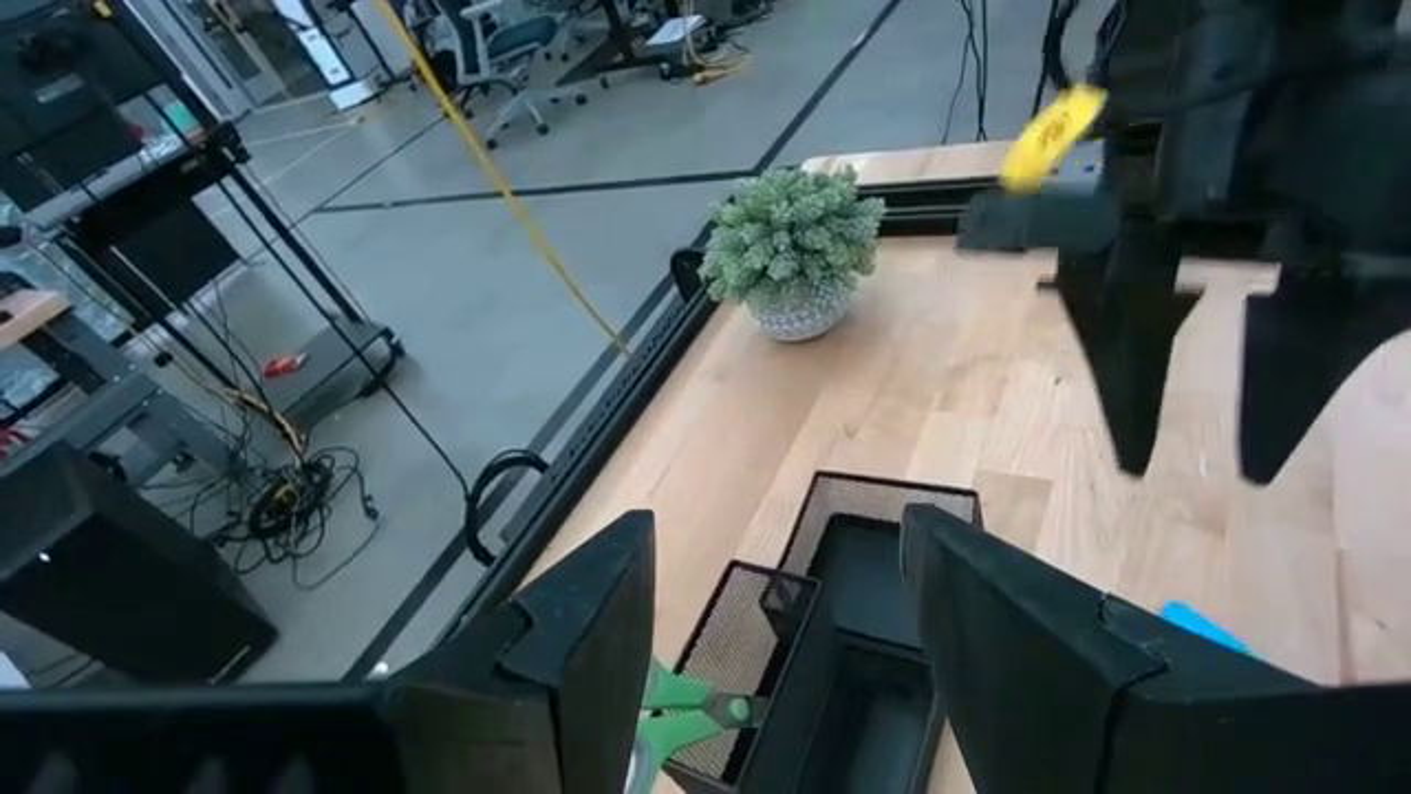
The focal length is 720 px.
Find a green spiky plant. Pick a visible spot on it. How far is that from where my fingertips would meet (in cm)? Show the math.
Where the fingertips would meet: at (777, 529), depth ~ 11.0 cm
Green spiky plant: at (796, 228), depth ~ 57.3 cm
Forward = object depth - fingertip depth = 57.3 - 11.0 = 46.3 cm
Right of the fingertips ~ 5.9 cm
Down from the fingertips ~ -16.0 cm
Total distance = sqrt(forward**2 + right**2 + down**2) = sqrt(46.3**2 + 5.9**2 + (-16.0)**2) = 49.3 cm
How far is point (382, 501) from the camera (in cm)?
220.0
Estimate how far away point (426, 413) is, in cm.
250.2
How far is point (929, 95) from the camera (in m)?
2.982
